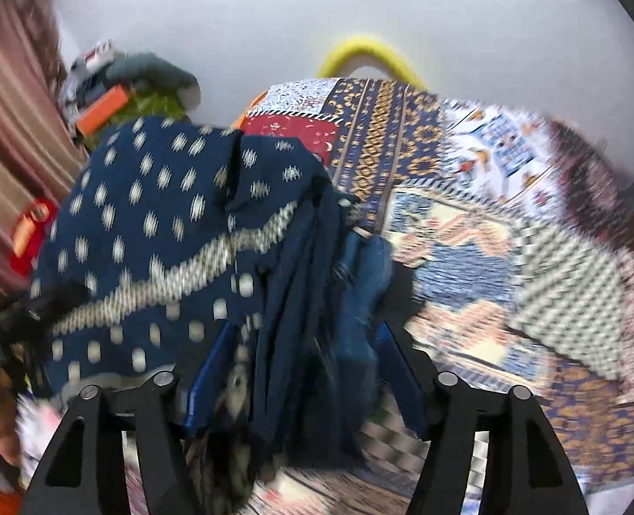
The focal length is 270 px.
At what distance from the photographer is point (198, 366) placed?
0.077 m

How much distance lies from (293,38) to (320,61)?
0.505 feet

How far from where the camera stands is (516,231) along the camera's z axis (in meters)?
0.240

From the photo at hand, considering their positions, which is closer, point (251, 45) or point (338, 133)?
point (338, 133)

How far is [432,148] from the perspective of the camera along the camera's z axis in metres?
0.323

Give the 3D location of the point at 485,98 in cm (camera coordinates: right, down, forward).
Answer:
(71.4, -66.1, 82.4)

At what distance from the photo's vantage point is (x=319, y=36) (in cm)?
81.0

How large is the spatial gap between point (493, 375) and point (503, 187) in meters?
0.250

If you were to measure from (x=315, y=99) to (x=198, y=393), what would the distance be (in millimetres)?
411

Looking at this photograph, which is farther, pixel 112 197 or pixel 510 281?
pixel 510 281

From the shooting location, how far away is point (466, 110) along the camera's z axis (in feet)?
1.061

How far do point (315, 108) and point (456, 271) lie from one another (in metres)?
0.296

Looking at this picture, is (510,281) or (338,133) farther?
(338,133)

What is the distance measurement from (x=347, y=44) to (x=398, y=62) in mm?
211

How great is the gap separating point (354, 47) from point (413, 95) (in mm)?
709

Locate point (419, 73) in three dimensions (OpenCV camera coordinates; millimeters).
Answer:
(424, -735, 848)

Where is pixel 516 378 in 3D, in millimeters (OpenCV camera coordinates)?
(168, 99, 163)

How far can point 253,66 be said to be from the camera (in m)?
0.982

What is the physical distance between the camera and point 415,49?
2.499ft

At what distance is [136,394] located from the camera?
0.061 meters

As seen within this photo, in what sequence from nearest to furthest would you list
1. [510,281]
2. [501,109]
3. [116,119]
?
1. [510,281]
2. [501,109]
3. [116,119]

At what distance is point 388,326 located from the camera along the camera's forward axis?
0.348ft

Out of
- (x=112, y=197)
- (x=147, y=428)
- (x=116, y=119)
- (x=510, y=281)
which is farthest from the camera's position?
(x=116, y=119)
